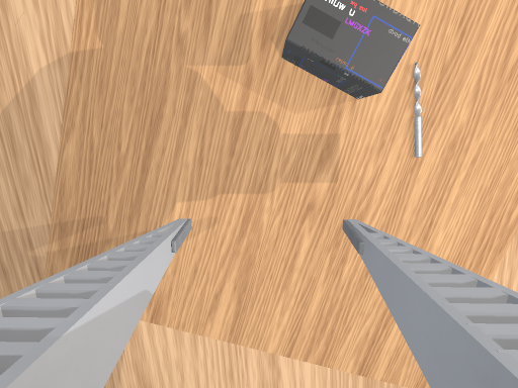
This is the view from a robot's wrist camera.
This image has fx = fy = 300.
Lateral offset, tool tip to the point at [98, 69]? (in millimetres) left: 123
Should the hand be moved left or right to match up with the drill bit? right
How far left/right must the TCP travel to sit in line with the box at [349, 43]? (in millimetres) right: 45
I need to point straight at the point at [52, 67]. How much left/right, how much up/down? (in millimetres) left: 158; up: 88
